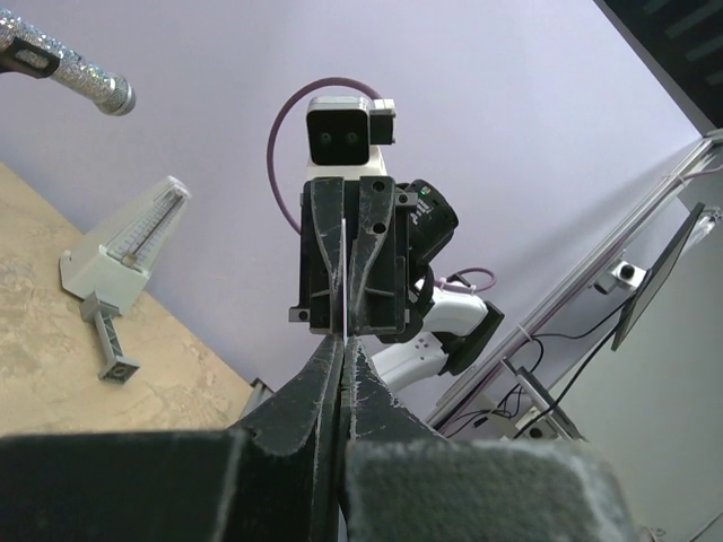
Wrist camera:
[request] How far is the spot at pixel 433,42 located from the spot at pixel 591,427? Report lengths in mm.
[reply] About 2266 mm apart.
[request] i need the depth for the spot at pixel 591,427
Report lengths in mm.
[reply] I'd say 2334 mm.
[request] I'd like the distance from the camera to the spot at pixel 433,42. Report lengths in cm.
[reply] Roughly 75.9 cm from the viewpoint.
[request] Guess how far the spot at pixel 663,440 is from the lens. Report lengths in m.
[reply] About 2.369 m.
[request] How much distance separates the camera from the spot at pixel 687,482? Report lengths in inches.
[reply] 94.7 in from the camera.
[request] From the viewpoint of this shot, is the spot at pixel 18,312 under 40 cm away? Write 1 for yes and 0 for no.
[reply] 0
